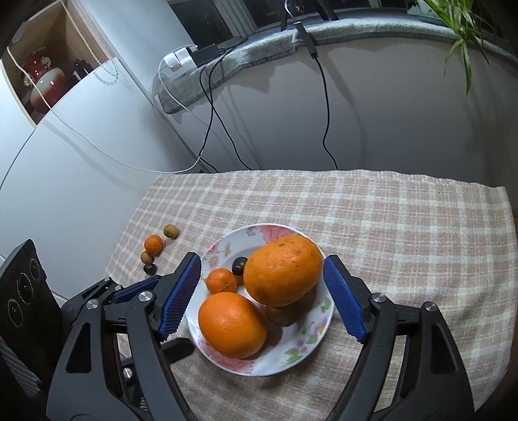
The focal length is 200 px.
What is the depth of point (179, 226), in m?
0.365
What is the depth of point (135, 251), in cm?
38.4
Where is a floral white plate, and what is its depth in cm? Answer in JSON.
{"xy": [288, 345], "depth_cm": 15.9}
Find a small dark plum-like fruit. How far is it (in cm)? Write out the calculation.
Pixel: (238, 265)
Edges: (235, 275), (241, 256)
Span in pixels = √((241 - 235)² + (275 - 256)²) = 20 px
Physical span ≈ 2.4 cm
Depth = focal length × physical span / span in pixels = 200 × 2.4 / 20 = 24.0 cm
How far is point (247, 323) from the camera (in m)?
0.156
